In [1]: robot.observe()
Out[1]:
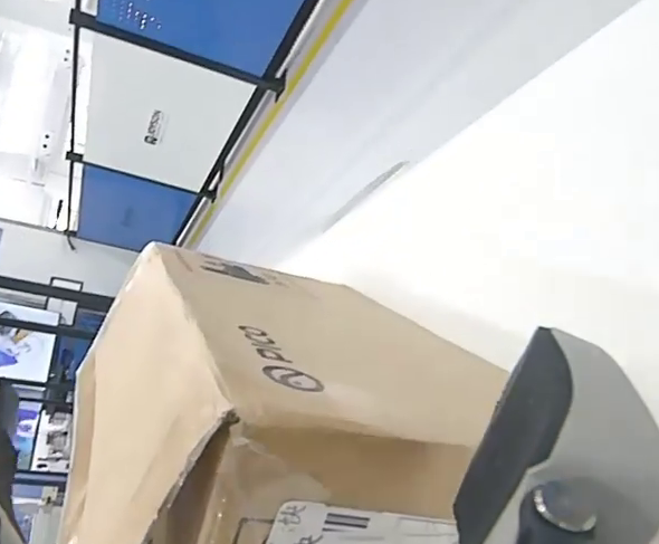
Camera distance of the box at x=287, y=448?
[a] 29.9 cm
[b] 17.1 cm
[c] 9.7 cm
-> b
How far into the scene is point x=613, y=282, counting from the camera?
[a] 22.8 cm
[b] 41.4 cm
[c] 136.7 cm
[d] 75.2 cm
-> a
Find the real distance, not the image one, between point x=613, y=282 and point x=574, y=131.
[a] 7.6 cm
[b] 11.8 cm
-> a
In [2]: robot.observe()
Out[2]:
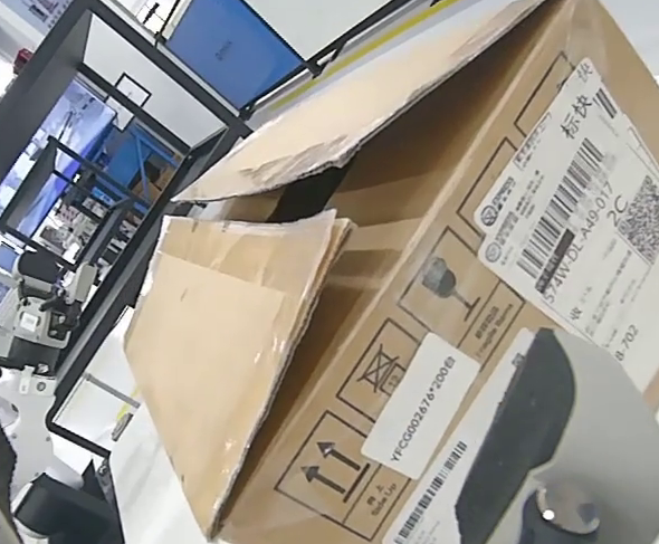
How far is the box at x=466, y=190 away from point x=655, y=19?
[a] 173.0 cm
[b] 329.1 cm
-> a
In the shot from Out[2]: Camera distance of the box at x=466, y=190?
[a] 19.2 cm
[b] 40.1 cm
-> a
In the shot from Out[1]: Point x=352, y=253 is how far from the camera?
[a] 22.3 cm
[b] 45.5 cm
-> b
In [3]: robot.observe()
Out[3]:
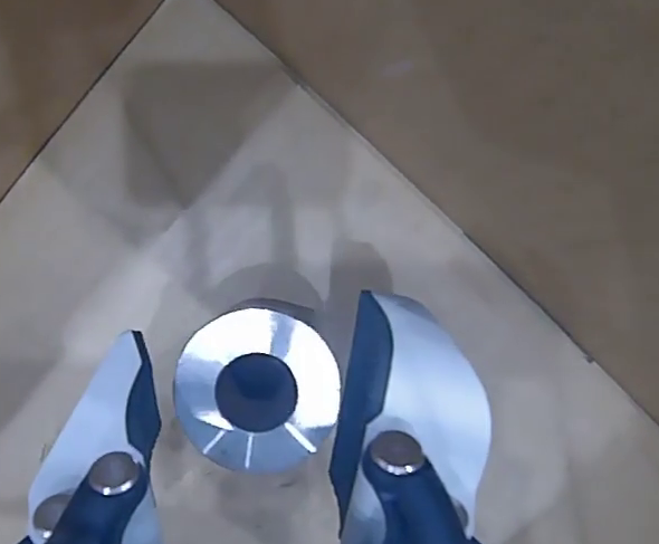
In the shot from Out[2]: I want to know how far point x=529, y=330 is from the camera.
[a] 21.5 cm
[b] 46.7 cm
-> a
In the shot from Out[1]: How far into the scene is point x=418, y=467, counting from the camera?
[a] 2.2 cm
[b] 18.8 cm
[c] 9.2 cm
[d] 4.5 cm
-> b
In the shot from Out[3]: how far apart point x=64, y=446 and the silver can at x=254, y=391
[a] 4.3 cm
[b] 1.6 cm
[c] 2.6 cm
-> a
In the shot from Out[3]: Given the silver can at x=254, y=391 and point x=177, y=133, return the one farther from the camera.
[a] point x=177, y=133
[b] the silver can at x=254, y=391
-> a
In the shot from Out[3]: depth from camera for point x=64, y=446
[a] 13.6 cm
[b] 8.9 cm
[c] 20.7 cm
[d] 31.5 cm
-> b
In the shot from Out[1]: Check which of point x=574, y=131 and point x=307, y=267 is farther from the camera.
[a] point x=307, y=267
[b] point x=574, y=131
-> a
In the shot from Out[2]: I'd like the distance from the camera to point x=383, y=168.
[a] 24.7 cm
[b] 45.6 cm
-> a
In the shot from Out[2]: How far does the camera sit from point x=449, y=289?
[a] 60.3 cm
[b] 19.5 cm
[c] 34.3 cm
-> b
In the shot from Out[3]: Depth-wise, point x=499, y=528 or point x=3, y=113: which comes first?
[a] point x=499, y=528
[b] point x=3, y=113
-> b
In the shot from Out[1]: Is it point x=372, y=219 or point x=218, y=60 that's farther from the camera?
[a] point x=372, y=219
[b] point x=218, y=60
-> b
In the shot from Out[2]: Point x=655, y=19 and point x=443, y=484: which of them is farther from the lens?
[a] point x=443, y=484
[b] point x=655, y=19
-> b
